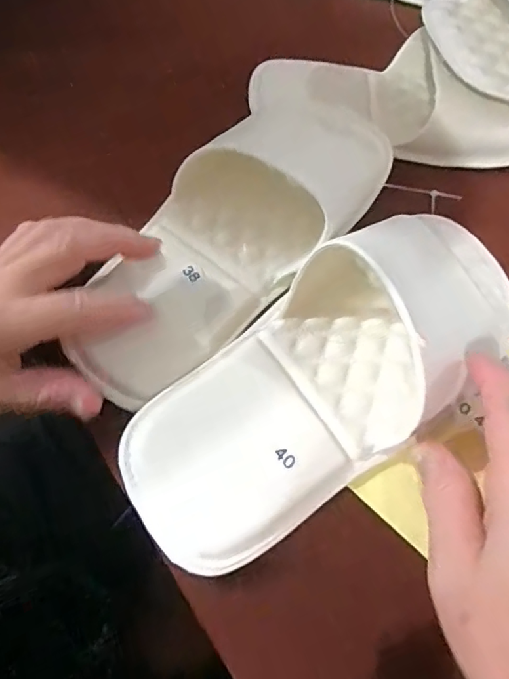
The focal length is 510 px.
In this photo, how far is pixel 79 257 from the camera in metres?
0.24

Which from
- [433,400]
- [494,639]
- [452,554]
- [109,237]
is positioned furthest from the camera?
[433,400]

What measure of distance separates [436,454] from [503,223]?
0.21m

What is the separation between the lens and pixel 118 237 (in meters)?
0.25

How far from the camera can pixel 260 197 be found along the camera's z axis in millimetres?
320

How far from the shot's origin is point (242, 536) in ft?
0.81

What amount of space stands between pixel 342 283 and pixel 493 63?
187 millimetres

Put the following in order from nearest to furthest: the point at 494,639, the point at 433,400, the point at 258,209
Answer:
the point at 494,639
the point at 433,400
the point at 258,209

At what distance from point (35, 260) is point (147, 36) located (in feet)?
1.36

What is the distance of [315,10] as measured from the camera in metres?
0.46

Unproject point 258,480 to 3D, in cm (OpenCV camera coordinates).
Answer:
(0.0, 6.3, 25.8)

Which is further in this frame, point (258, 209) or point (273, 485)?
point (258, 209)

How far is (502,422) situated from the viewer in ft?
0.76

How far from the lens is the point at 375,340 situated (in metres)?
0.30

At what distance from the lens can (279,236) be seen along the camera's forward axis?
1.030 feet

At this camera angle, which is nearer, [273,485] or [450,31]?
[273,485]

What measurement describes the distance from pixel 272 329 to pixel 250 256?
4.9cm

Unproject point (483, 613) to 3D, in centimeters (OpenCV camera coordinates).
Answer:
(7.3, 8.7, 19.9)

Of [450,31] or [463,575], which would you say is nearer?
[463,575]

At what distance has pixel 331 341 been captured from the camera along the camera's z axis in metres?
0.30

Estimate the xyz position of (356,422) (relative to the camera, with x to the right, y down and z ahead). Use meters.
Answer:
(0.050, 0.039, 0.281)

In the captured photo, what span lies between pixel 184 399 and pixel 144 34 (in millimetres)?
461
